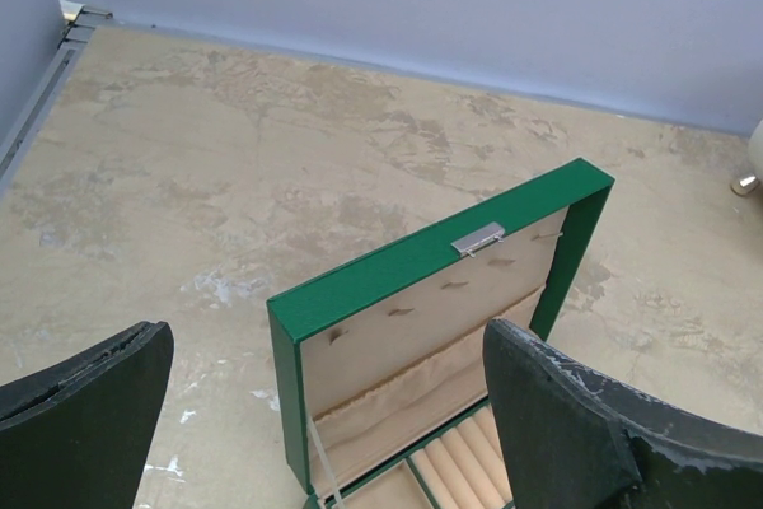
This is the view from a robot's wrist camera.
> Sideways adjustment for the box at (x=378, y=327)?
Right 0.8 inches
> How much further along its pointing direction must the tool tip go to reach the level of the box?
3.6 inches
